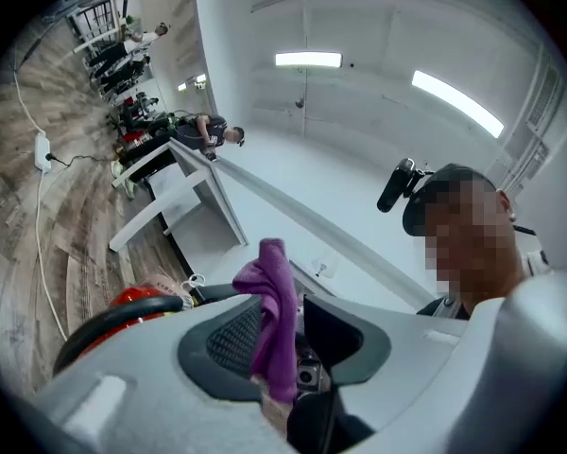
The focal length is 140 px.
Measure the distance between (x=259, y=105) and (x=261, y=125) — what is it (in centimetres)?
50.2

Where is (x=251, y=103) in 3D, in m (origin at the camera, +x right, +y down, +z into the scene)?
(-0.756, -3.025, 2.814)

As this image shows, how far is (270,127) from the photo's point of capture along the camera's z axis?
2.923 meters

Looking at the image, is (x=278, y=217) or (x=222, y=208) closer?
(x=222, y=208)

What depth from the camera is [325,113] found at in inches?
83.53

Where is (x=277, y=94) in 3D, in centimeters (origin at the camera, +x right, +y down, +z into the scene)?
(-11.1, -276.4, 234.0)

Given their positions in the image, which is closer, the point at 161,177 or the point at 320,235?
the point at 320,235

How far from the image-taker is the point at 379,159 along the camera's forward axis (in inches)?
76.71

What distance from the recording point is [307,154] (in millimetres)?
2199

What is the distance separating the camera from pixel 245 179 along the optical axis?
206.6 centimetres

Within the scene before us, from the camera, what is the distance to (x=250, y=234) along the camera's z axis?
5.051ft

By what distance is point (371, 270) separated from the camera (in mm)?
1261

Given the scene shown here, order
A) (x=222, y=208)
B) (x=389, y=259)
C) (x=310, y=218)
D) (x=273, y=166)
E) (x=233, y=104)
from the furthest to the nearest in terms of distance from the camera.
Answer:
(x=233, y=104) → (x=273, y=166) → (x=310, y=218) → (x=389, y=259) → (x=222, y=208)

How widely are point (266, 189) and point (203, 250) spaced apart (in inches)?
43.09

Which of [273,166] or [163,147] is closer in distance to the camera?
[163,147]

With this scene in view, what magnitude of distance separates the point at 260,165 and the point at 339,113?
165.5 cm

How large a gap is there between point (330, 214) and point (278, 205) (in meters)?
0.633

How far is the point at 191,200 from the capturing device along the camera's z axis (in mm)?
1880

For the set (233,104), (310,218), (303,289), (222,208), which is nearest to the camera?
(303,289)

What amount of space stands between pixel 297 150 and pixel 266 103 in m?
1.657

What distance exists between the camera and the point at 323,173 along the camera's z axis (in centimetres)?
191.8

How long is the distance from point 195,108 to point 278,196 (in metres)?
3.001

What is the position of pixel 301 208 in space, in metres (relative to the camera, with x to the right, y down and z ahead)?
(0.210, -0.211, 1.615)
